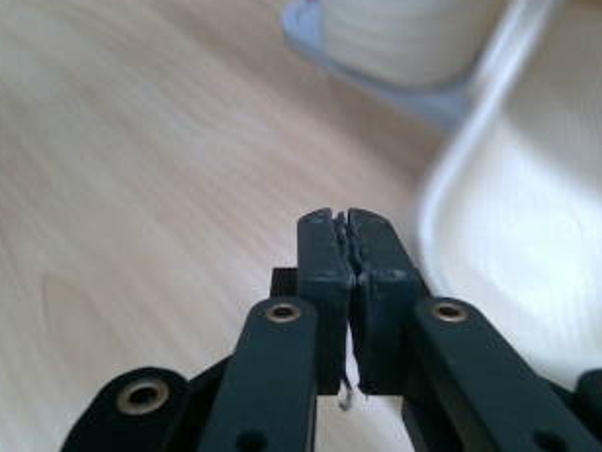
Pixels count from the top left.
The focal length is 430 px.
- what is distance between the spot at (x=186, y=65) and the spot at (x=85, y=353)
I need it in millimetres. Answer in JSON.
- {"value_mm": 176}
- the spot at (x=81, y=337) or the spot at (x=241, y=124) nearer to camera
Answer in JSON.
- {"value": "spot at (x=81, y=337)"}
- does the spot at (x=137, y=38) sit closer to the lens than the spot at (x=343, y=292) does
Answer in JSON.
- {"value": false}
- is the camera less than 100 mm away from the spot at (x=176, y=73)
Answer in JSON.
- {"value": false}
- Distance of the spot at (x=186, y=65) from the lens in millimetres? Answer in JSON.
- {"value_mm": 264}
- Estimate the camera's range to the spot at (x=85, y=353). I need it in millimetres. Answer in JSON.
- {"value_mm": 179}
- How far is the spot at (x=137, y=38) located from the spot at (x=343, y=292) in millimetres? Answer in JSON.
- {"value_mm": 276}
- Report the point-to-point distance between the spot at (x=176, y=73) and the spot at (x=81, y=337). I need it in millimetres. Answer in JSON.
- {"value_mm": 163}
